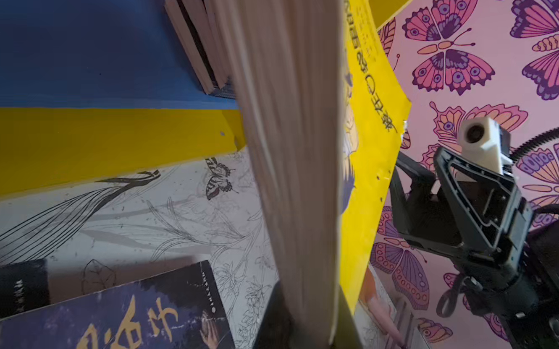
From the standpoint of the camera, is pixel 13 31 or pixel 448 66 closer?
pixel 13 31

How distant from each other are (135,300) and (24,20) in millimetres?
220

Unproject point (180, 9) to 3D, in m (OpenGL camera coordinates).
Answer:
(-0.113, 0.179, -0.318)

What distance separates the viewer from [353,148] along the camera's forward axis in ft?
0.45

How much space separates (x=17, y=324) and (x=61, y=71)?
151 mm

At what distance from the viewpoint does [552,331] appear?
0.26 m

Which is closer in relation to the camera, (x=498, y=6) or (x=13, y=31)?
(x=13, y=31)

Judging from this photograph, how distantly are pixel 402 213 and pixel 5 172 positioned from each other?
0.37m

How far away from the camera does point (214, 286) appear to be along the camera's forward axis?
1.193ft

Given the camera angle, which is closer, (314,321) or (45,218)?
(314,321)

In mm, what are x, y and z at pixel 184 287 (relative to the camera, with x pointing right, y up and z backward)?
(-98, -108, -325)

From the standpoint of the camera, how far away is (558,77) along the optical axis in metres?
0.51

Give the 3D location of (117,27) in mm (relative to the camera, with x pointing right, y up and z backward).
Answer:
(-153, 133, -271)

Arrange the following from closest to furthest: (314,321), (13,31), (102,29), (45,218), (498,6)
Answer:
1. (314,321)
2. (13,31)
3. (102,29)
4. (45,218)
5. (498,6)

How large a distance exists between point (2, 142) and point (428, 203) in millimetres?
413

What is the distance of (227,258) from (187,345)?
13.0 centimetres

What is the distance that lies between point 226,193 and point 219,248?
90mm

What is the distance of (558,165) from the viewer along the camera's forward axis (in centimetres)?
53.5

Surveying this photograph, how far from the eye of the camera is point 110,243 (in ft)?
1.07

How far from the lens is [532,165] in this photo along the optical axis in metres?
0.56

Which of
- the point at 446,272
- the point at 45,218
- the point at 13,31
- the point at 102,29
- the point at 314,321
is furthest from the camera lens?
the point at 446,272

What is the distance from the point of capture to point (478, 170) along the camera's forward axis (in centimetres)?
22.1

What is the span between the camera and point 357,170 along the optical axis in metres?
0.14
